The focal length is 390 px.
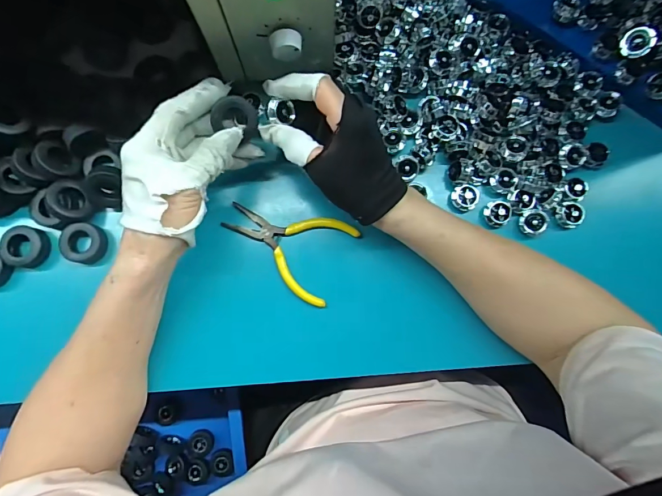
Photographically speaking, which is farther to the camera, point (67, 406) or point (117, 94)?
point (117, 94)

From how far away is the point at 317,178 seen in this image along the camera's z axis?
31.2 cm

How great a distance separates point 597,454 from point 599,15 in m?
0.384

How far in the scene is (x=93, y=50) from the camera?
0.372m

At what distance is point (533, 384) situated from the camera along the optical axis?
46.5cm

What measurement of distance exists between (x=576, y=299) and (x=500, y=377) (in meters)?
0.245

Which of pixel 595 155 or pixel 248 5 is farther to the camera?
pixel 595 155

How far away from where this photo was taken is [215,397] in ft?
1.806

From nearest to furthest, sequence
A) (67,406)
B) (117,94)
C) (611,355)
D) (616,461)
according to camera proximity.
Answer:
(616,461) < (611,355) < (67,406) < (117,94)

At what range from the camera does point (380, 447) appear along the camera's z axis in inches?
12.98

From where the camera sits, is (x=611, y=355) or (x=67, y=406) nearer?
(x=611, y=355)

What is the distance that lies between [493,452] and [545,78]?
33.9 centimetres

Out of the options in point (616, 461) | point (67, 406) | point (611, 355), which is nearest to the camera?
point (616, 461)

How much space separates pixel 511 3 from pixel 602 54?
0.332 feet

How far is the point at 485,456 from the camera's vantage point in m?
0.274

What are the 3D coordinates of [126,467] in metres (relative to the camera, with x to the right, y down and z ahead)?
(-0.303, 0.325, 0.578)

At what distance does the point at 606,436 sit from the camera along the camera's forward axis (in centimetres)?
23.8

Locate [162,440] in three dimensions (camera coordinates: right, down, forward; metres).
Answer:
(-0.257, 0.294, 0.596)

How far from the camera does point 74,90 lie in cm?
36.2

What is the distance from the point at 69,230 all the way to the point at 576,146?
0.481m

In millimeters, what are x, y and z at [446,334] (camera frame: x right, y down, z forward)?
(119, 89, 396)

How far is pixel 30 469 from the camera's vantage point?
291 mm
